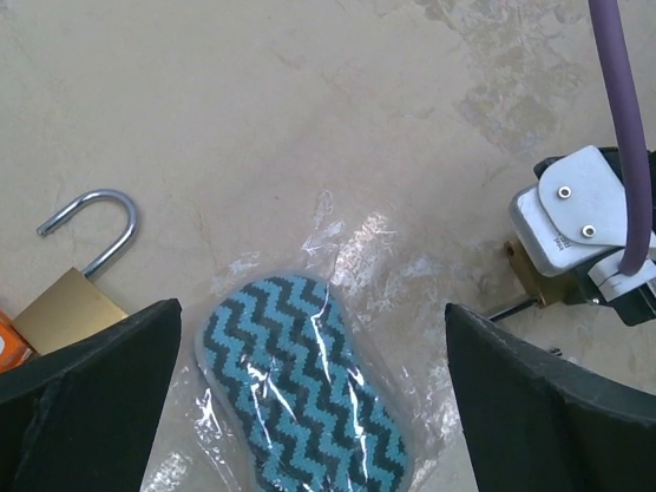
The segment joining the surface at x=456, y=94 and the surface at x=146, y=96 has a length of 27 centimeters.
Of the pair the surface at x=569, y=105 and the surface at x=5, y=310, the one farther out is the surface at x=569, y=105.
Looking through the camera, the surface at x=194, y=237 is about 34 centimeters away.
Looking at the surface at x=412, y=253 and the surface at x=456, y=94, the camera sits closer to the surface at x=412, y=253.
